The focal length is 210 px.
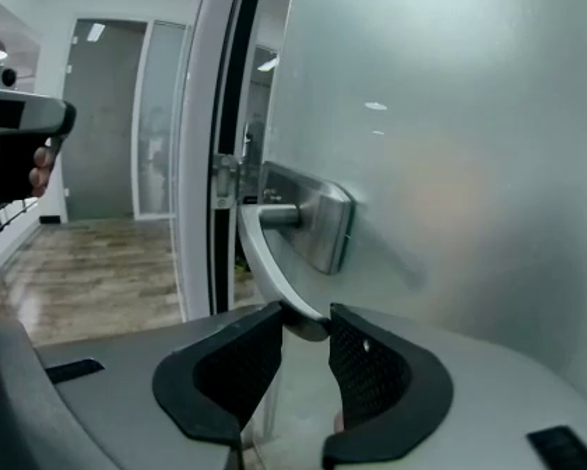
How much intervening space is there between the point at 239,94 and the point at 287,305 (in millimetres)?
232

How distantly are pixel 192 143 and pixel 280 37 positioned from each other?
2.992 meters

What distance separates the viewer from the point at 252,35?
18.0 centimetres

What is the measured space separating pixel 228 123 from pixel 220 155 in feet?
0.131

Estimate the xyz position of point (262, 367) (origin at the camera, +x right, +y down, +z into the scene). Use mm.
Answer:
(-15, 63, 95)

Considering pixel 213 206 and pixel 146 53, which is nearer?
pixel 213 206

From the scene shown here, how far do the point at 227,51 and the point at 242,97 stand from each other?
0.057m

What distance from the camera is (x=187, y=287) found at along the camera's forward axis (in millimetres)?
290

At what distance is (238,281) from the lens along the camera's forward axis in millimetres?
1594

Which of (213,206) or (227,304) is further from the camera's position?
(227,304)

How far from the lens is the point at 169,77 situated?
1.623 metres

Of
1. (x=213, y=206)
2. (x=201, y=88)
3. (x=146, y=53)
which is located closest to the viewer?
(x=201, y=88)

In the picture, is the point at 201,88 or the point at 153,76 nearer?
the point at 201,88

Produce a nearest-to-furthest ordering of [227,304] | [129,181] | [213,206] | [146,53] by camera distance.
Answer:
1. [213,206]
2. [227,304]
3. [146,53]
4. [129,181]

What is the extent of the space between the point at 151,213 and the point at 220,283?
8.002ft

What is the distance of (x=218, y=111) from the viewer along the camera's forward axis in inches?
8.25

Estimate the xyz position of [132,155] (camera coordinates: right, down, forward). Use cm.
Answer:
(-173.9, -78.5, 184.1)

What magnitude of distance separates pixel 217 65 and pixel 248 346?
262 mm

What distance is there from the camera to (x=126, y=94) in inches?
61.51

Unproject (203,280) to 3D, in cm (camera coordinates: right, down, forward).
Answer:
(-12.9, 6.7, 29.3)

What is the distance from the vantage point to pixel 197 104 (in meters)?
0.197

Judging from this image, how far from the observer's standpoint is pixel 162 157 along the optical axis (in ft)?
6.455

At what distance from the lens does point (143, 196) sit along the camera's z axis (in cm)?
207.4
